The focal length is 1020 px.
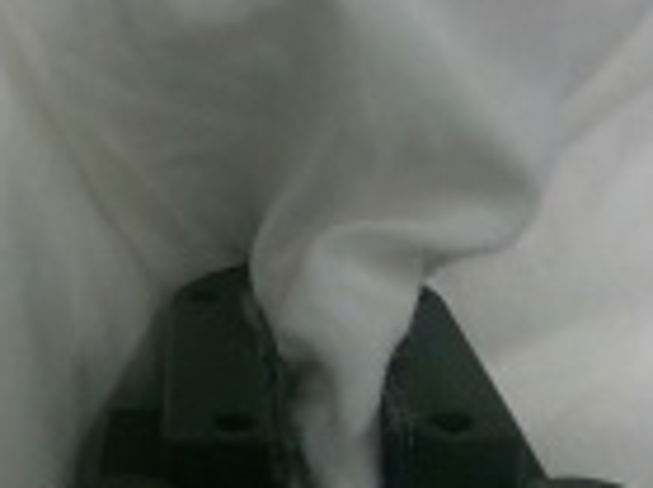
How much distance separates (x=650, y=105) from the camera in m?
0.135

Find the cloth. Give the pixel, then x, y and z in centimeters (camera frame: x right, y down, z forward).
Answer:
[331, 373], at (0.0, 1.1, 8.8)

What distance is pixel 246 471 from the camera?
76mm

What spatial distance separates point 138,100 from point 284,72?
0.65 inches

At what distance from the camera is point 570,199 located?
0.424 feet

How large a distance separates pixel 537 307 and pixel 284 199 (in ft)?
0.134

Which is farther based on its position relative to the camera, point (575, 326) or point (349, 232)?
point (575, 326)

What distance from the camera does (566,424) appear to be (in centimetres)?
12.6

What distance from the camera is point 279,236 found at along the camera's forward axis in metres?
0.100

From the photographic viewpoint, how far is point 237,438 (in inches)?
2.99

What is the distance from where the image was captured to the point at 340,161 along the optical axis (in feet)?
0.321

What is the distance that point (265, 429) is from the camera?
0.077 meters

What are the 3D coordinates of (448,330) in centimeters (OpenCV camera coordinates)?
(1.1, 0.8, 9.4)

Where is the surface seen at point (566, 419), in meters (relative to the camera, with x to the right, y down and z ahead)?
(0.029, 0.021, 0.126)

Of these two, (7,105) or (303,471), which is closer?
(303,471)

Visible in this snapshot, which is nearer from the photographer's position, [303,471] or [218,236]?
[303,471]

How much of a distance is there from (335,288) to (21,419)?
3.7 cm

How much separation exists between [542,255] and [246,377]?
0.054m
